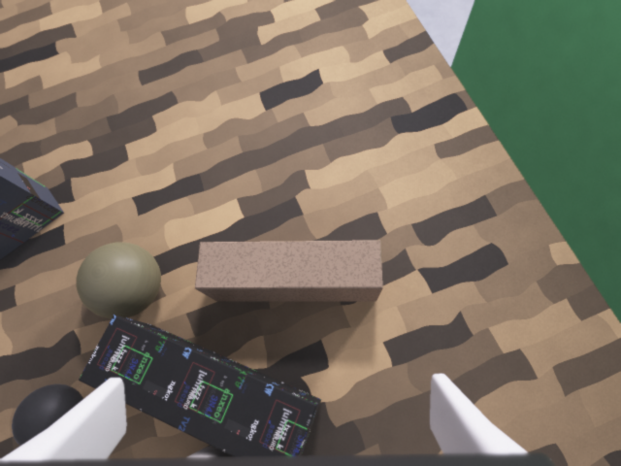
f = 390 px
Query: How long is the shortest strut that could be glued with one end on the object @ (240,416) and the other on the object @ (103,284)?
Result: 0.4 cm
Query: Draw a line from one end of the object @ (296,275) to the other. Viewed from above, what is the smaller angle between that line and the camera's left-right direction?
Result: 1°
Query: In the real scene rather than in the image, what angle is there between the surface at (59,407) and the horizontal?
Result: 51°
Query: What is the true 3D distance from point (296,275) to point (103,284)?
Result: 13.0 cm
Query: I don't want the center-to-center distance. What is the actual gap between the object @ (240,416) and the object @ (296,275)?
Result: 3.5 cm
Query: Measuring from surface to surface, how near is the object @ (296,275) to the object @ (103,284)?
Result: 3.8 cm
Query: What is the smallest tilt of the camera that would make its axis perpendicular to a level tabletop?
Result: 20°
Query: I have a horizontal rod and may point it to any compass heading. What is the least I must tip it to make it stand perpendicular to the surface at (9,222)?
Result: 0°
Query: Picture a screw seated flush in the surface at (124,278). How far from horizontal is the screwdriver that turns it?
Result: 54°
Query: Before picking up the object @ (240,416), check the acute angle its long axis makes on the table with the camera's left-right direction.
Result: 22°
